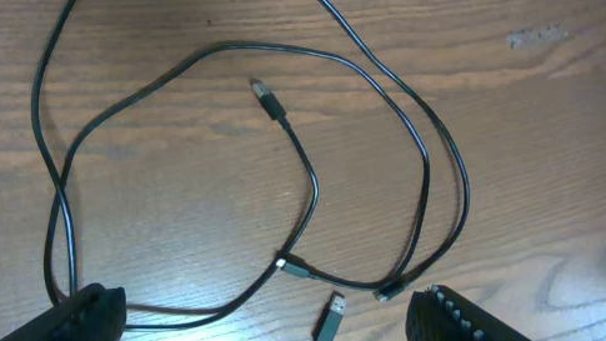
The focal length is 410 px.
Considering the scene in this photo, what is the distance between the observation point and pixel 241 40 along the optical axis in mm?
322

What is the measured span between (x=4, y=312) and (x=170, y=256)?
0.370 feet

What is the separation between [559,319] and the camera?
41.9 cm

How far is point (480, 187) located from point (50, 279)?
36.7 cm

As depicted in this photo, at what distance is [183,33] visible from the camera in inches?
12.02

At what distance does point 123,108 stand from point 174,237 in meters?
0.103

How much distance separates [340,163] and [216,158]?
0.104m

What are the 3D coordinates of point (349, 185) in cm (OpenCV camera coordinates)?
(3.8, 1.2, 34.7)

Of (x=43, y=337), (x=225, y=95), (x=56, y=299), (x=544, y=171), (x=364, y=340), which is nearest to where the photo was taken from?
(x=43, y=337)

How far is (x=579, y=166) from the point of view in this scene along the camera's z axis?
0.441m

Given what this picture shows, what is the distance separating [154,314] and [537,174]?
379 millimetres

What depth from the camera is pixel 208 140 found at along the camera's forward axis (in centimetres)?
30.7

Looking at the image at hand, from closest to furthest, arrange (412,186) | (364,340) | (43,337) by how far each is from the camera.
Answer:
(43,337), (364,340), (412,186)

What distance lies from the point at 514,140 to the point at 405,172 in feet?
0.420

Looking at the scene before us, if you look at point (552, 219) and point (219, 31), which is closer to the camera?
point (219, 31)

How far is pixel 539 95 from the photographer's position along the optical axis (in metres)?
0.428

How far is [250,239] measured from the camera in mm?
315

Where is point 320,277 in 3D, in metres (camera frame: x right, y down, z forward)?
(0.013, 0.087, 0.332)

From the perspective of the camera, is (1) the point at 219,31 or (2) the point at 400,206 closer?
(1) the point at 219,31

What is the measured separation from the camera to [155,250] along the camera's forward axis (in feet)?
0.948

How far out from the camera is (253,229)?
316 mm

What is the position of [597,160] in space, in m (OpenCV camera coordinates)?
(0.309, -0.011, 0.451)

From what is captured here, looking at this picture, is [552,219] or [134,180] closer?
[134,180]
